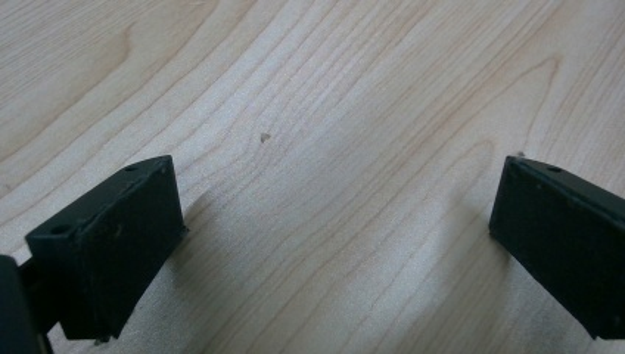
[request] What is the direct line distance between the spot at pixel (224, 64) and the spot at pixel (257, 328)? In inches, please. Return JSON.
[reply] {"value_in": 3.5}
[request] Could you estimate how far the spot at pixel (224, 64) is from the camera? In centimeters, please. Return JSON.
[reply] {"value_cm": 11.7}
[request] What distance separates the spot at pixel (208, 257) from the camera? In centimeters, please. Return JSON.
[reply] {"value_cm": 9.2}
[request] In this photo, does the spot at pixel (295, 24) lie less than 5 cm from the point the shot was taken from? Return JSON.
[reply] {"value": false}
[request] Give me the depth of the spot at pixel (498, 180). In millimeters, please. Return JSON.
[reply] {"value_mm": 101}
